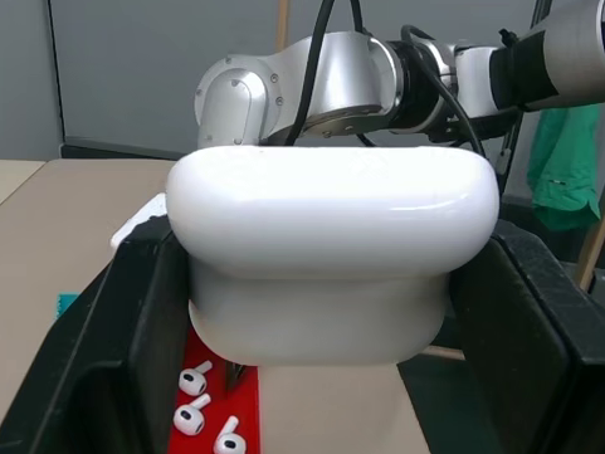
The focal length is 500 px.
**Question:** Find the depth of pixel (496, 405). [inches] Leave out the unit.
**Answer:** 3.0

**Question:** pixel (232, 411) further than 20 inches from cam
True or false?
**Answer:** False

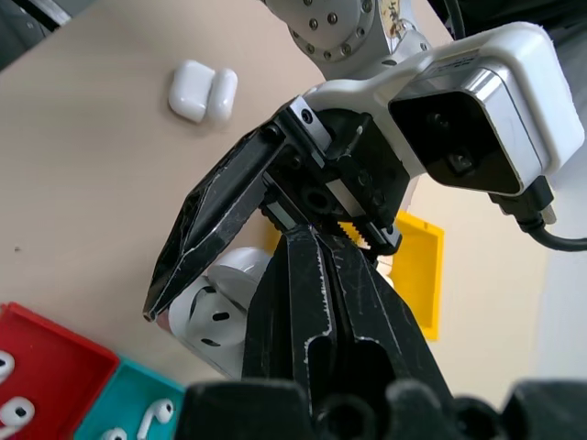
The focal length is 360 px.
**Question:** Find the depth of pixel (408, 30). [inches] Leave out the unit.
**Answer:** 7.6

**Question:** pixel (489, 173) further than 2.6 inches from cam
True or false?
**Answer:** True

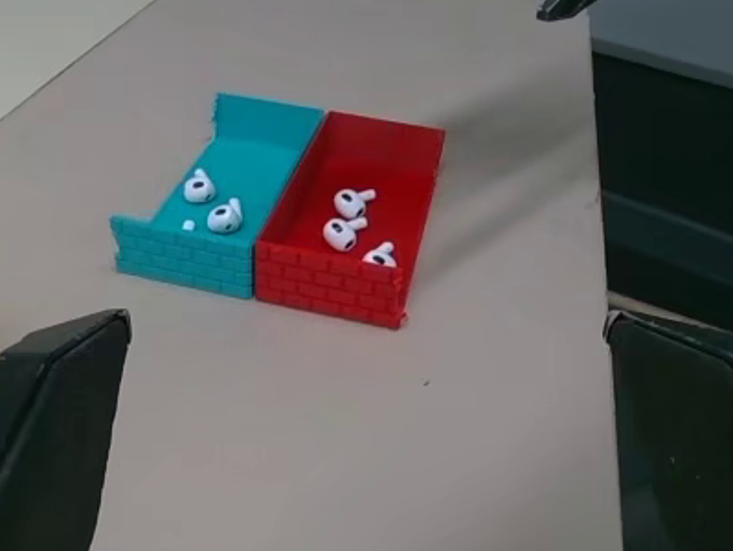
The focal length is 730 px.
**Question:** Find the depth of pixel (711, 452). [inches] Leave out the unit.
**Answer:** 3.2

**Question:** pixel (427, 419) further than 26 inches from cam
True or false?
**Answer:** False

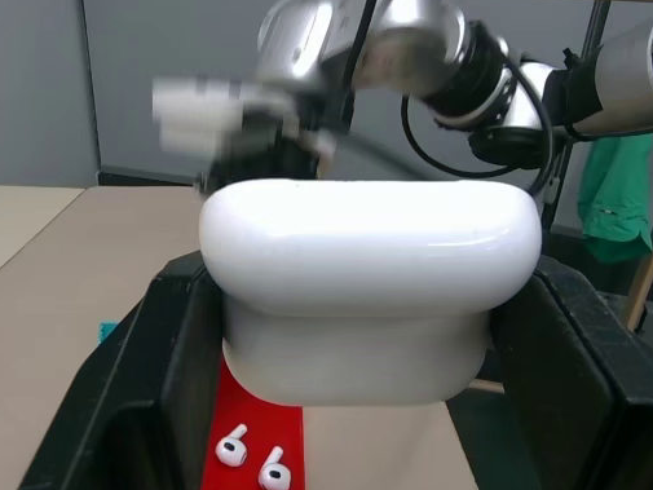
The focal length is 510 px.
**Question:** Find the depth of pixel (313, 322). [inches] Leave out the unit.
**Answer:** 3.2

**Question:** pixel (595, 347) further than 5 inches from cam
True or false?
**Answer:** False

